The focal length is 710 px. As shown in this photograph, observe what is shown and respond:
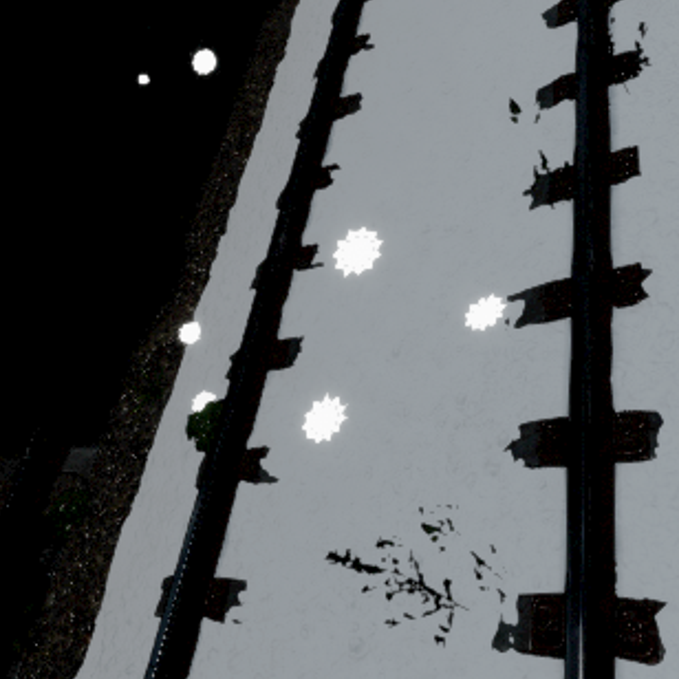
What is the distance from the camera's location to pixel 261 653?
3.40 m

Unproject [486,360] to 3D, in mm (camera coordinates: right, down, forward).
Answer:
(731, 107, 3574)

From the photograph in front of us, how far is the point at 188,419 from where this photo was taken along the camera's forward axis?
4.50 meters

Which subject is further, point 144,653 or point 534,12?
point 534,12

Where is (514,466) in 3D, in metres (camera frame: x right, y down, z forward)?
(0.77, 0.56, 3.16)

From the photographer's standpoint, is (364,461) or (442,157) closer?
(364,461)

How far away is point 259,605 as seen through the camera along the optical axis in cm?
354

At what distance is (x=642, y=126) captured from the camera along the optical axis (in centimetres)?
377

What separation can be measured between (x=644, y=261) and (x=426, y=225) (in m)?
1.39

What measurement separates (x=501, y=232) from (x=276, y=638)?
245 cm

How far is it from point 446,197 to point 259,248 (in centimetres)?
159

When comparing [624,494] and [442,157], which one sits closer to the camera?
[624,494]

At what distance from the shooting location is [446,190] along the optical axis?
443cm

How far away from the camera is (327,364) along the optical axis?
4170 millimetres

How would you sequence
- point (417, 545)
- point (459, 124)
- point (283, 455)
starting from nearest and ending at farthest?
point (417, 545)
point (283, 455)
point (459, 124)

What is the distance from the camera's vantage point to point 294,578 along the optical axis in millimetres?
3520

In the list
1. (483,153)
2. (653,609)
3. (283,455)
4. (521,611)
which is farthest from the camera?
(483,153)

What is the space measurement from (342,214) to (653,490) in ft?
9.34

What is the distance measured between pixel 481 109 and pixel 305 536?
2.94 m

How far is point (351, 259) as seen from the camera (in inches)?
81.5

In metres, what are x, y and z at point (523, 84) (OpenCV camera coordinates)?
(1.16, -1.61, 4.53)

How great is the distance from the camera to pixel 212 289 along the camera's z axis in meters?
5.54

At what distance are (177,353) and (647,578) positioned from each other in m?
3.73
